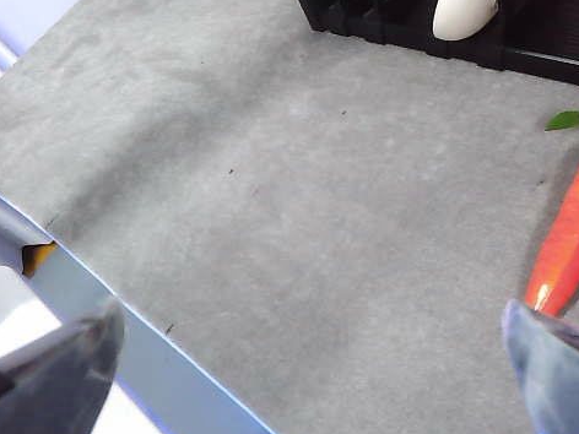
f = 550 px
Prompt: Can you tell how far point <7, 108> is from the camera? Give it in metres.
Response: 0.779

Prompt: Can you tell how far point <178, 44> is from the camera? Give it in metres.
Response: 0.691

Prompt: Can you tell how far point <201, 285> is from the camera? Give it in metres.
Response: 0.477

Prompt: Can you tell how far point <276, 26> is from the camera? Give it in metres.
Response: 0.630

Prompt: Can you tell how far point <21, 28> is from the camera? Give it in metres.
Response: 1.295

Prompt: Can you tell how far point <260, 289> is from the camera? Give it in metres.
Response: 0.450

